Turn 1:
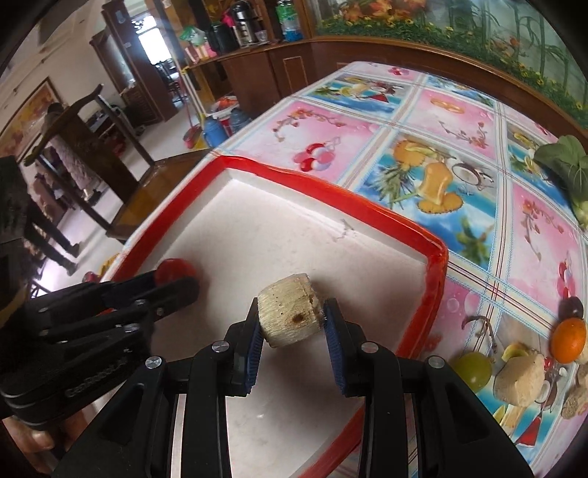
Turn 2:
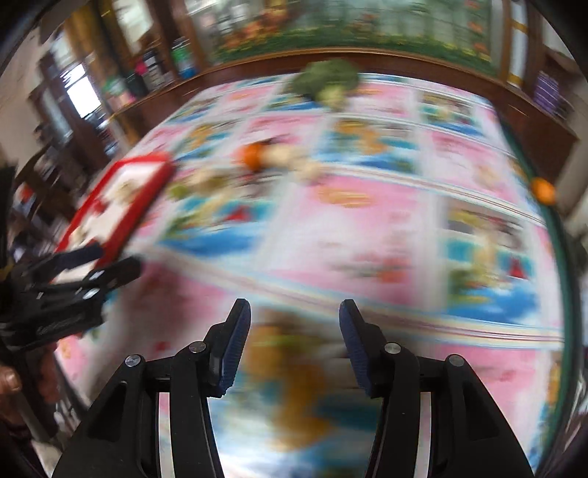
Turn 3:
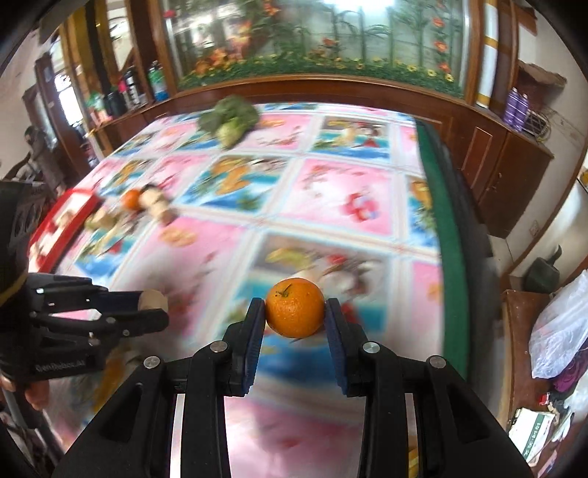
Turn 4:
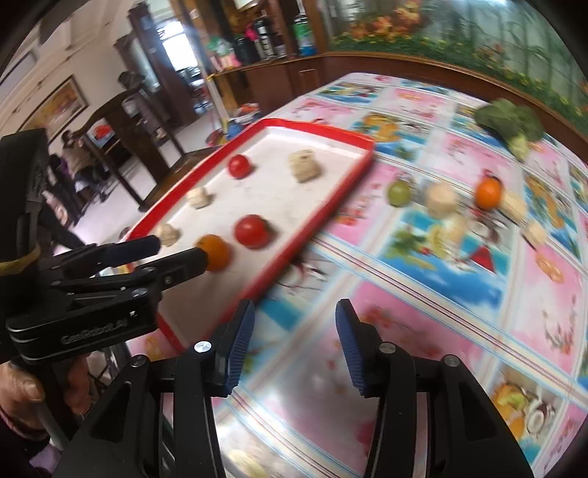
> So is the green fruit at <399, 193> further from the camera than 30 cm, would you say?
No.
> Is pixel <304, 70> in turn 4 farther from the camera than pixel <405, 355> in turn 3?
Yes.
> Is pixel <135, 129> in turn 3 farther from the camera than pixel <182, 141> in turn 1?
No.
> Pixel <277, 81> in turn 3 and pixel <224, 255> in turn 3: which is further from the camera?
Pixel <277, 81> in turn 3.
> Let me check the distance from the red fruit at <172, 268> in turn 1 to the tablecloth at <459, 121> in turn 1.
34.8 cm.
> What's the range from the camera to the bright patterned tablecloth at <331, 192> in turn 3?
25.5 cm.
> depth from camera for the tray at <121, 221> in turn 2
21.8 cm.
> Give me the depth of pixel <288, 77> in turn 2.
41.6 cm.
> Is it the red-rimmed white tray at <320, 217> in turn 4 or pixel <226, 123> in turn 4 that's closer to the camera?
The red-rimmed white tray at <320, 217> in turn 4.
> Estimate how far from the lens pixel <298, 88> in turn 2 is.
33.5 cm.
